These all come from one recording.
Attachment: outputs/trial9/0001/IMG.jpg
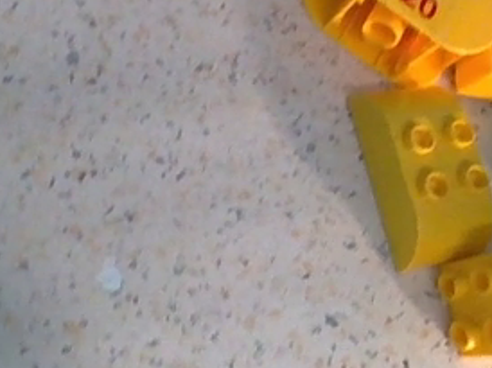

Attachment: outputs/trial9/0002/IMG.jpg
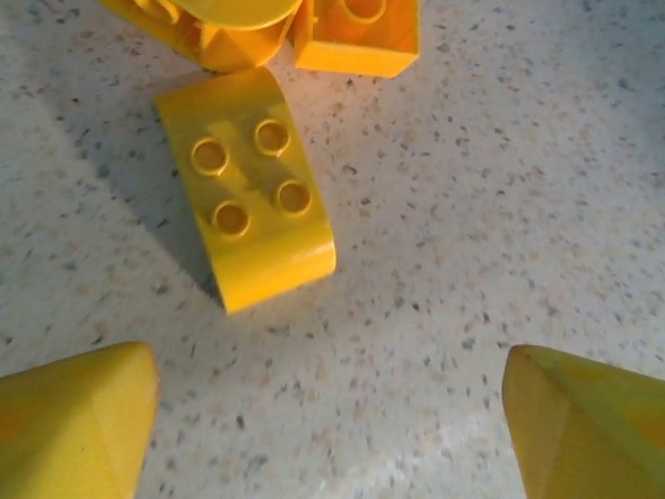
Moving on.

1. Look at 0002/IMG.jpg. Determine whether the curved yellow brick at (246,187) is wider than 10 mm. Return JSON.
{"result": true}
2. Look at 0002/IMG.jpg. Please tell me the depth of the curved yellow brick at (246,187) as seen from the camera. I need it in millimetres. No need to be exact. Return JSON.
{"result_mm": 127}
